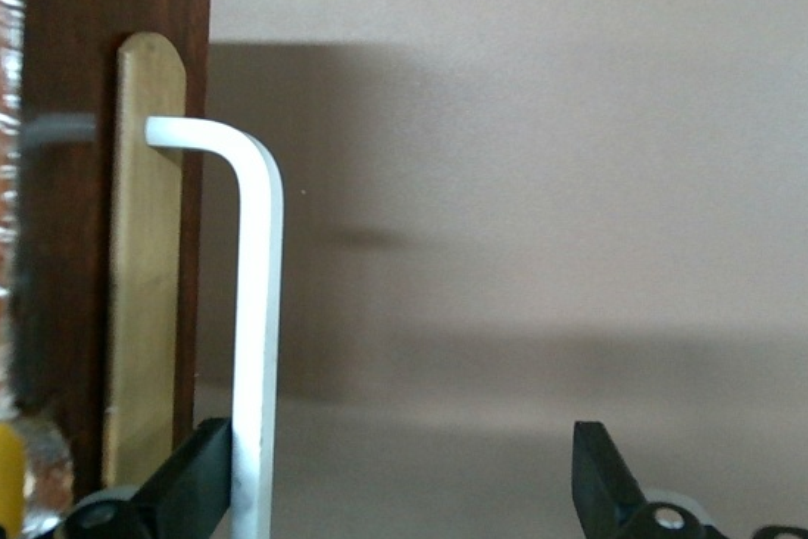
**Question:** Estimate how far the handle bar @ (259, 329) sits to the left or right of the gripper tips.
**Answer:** Left: 34 millimetres.

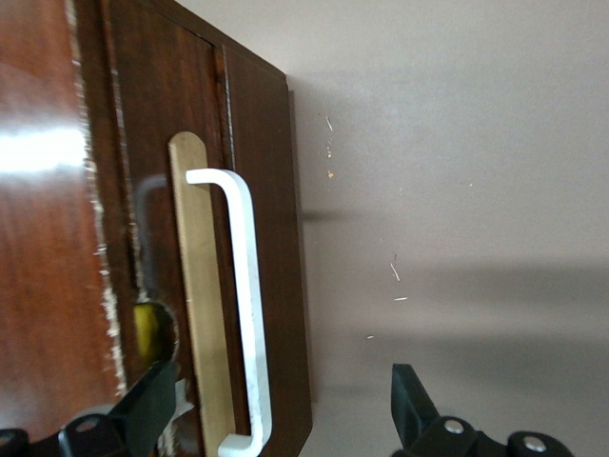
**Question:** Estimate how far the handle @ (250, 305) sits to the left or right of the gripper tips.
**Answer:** Left: 19 millimetres.

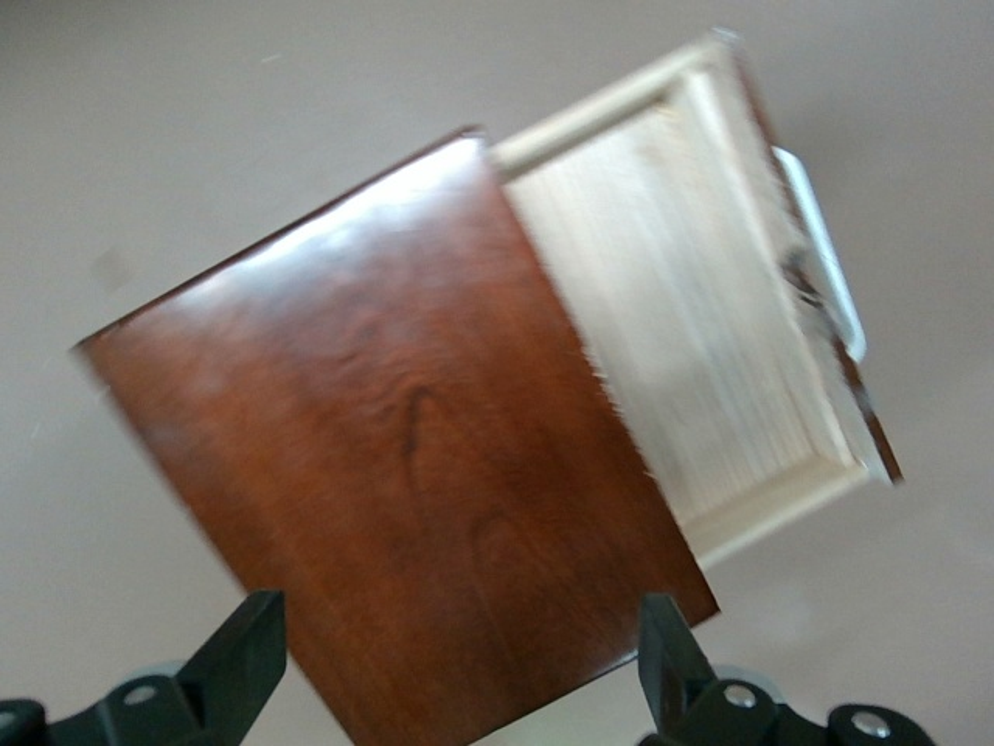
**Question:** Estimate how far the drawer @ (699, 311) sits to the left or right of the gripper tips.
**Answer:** Right: 158 millimetres.

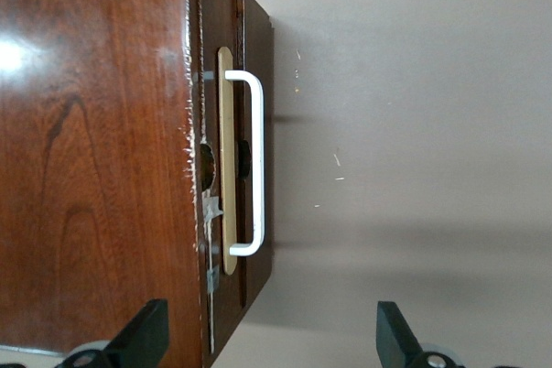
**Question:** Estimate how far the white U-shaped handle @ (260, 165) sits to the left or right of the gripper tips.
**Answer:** Left: 21 millimetres.

